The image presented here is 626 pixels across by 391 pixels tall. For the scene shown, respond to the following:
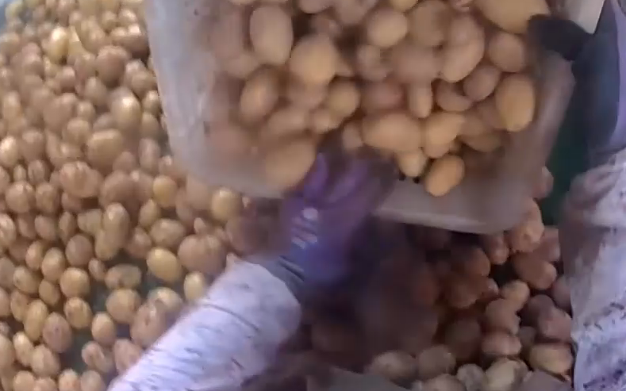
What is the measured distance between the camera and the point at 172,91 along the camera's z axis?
440 millimetres

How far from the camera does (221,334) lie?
1.224 feet

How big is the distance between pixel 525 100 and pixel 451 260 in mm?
233

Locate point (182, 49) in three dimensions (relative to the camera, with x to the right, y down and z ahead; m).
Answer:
(-0.126, -0.134, 0.434)

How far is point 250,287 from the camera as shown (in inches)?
15.90

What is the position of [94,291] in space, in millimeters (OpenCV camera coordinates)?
(-302, 131, 609)

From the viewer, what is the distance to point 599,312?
31.9 centimetres

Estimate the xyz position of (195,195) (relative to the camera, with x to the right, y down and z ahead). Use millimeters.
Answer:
(-143, 1, 581)

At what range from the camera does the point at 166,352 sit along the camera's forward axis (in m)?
0.352

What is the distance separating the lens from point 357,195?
46.5 cm

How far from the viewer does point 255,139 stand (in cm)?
52.8

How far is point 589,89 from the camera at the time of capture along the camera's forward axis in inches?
12.42

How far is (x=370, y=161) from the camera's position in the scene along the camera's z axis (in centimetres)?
47.2
